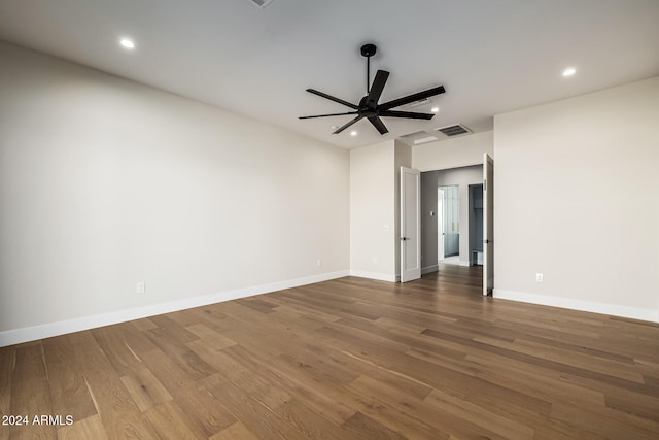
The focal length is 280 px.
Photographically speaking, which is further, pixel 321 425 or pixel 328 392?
pixel 328 392

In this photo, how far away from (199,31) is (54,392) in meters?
3.20

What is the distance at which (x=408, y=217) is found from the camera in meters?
5.97

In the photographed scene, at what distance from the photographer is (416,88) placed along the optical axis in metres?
3.67

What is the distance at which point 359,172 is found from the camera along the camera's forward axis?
259 inches

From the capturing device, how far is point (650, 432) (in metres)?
1.59

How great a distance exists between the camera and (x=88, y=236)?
3215 millimetres

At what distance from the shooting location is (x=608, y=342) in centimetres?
281

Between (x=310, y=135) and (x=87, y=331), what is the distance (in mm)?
4586

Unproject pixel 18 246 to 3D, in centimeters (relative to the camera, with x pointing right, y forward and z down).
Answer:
(-321, 283, 28)

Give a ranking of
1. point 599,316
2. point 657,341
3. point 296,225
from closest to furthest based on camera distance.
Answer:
point 657,341 < point 599,316 < point 296,225

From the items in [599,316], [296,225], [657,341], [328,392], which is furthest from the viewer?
[296,225]

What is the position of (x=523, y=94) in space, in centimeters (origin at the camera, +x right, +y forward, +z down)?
(271, 385, -176)

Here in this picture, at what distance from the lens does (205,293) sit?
13.7 feet

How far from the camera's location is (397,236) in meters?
6.00

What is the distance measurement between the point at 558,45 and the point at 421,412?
11.9 feet

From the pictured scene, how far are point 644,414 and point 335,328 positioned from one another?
2435 mm

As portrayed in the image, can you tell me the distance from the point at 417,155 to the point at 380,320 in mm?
4304

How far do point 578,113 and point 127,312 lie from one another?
21.9 feet

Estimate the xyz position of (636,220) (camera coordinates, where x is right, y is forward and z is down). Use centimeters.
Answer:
(399, 357, 0)

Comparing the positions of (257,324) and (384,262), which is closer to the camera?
(257,324)

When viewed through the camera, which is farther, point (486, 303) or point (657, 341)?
point (486, 303)

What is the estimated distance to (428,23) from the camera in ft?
8.21
